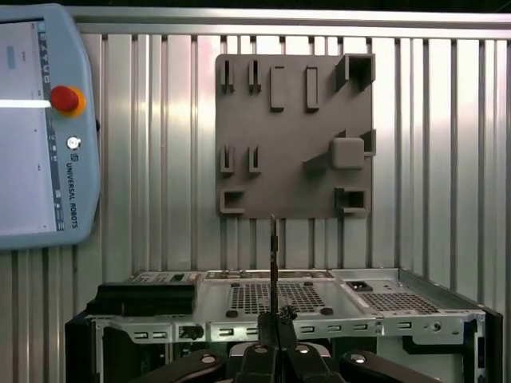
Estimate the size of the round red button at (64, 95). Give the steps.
Physical size ≈ 2.8 cm
Edge pixels: (64, 86), (64, 111)
Size in the image = 111 - 86 = 25 px
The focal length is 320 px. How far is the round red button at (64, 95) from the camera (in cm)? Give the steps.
Depth = focal length · physical size / size in the image = 320 · 2.8 / 25 = 35.8 cm
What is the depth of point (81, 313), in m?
0.27
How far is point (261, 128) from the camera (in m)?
0.42
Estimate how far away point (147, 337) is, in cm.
25.2
